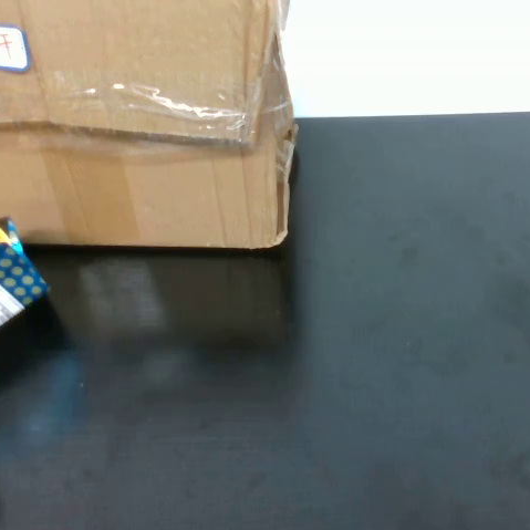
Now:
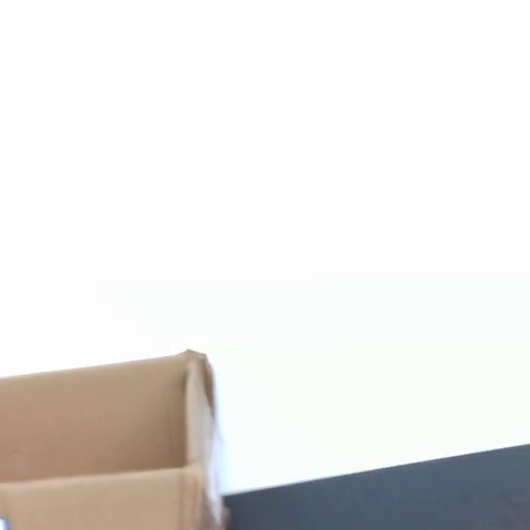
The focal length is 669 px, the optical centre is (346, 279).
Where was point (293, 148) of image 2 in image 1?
out of view
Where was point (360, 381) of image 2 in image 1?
out of view
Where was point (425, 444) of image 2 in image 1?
[526, 91]
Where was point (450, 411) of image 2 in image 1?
out of view
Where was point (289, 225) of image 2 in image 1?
out of view
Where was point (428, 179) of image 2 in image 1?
out of view
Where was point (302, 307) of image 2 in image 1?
out of view
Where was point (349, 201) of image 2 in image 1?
out of view
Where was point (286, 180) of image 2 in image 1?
out of view
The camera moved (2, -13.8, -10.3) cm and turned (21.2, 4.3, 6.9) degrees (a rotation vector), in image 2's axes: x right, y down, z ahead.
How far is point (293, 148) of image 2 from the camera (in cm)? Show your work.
Same point in image 1: out of view, so can't triangulate
Depth by eye ≈ 64.2 cm
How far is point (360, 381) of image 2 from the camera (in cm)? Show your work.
Same point in image 1: out of view, so can't triangulate
Depth by eye ≈ 73.1 cm
